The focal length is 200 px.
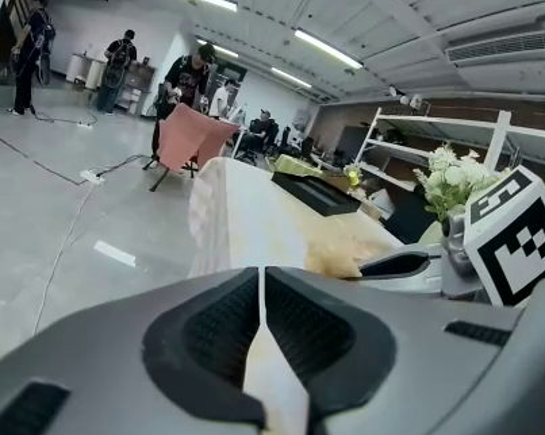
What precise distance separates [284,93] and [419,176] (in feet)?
16.34

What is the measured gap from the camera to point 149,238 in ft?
4.10

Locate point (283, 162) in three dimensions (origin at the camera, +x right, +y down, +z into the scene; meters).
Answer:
(0.127, -0.611, 2.233)

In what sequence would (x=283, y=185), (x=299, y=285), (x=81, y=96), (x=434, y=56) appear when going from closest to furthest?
(x=299, y=285), (x=283, y=185), (x=434, y=56), (x=81, y=96)

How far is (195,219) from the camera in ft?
2.50

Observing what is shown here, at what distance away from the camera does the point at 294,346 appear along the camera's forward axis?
9.4 centimetres

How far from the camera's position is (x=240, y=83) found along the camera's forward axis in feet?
14.13

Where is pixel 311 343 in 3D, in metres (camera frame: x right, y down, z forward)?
(0.016, 0.053, 0.082)

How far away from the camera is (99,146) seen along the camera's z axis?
1857 millimetres

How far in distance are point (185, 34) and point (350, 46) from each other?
4.04 metres

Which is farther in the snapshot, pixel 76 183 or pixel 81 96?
pixel 81 96

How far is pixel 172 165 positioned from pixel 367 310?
192.4 centimetres

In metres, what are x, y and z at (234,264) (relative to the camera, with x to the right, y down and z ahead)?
(-0.044, 0.056, 0.242)

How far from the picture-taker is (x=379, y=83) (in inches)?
132.25

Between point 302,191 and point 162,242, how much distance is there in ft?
3.62

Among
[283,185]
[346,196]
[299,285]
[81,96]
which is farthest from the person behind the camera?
[81,96]

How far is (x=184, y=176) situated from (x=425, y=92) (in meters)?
4.03

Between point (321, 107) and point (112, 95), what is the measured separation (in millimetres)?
4940

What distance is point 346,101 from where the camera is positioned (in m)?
4.20

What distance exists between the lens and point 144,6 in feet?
7.96

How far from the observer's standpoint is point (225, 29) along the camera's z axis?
3.34 metres

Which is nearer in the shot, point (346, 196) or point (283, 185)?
point (283, 185)

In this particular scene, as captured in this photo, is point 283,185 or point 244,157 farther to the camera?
point 244,157
